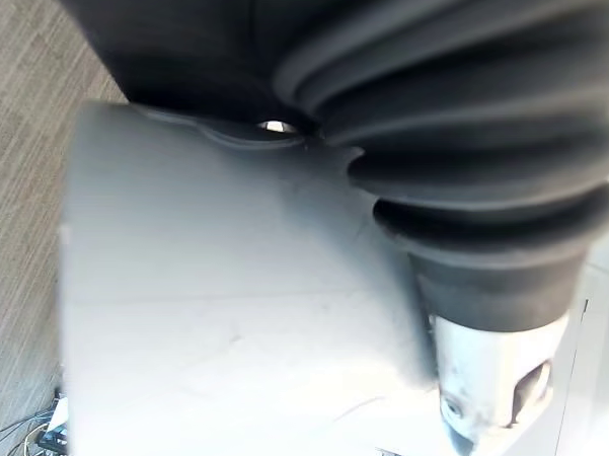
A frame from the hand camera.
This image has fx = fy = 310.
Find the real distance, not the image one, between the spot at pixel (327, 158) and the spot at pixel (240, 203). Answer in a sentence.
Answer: I get 2.6 cm.
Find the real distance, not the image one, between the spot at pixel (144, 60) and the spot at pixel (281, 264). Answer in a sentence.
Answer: I get 5.5 cm.
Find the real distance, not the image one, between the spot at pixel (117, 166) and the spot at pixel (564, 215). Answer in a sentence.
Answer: I get 9.0 cm.
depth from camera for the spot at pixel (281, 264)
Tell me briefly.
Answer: Around 7.4 cm.
